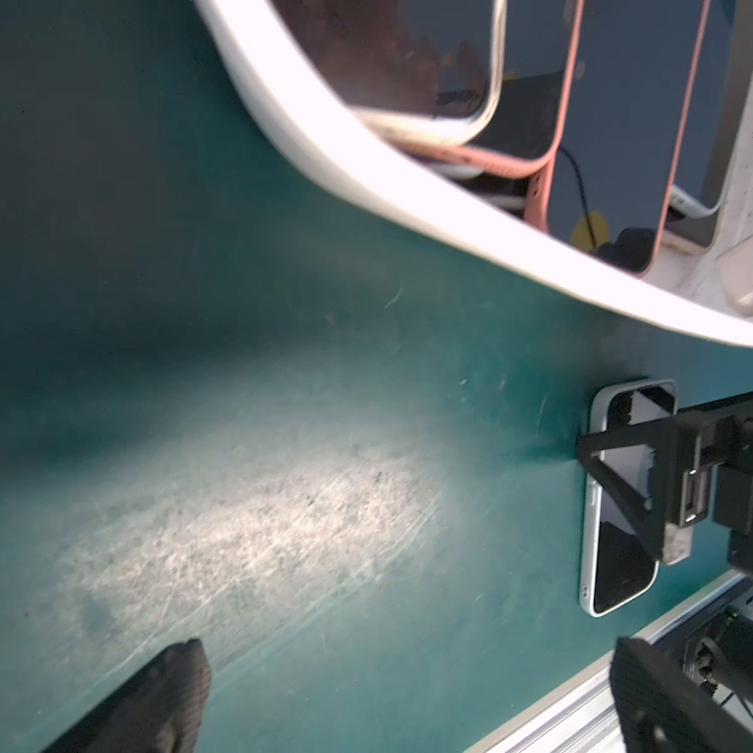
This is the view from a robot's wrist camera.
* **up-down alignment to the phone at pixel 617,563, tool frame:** down by 13.1 cm
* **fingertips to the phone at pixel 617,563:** 24.4 cm
